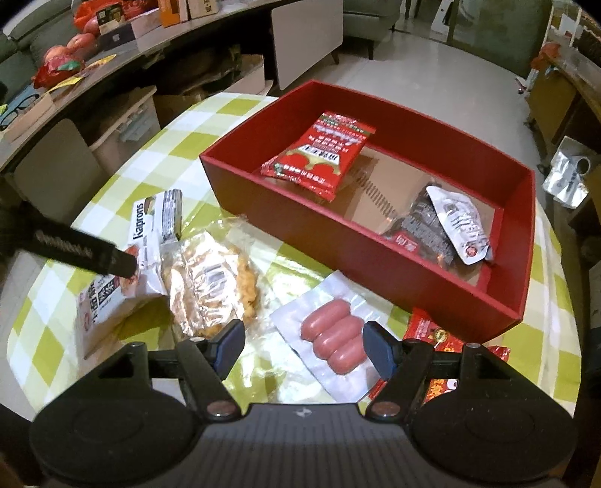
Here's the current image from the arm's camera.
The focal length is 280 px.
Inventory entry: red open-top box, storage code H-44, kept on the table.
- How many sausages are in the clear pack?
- There are three sausages in the clear pack.
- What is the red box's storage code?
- The red box's storage code is H-44.
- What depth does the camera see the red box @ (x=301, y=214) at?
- Estimated at 201 millimeters.
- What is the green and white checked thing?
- It is a tablecloth.
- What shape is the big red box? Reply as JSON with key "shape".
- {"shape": "rectangular"}
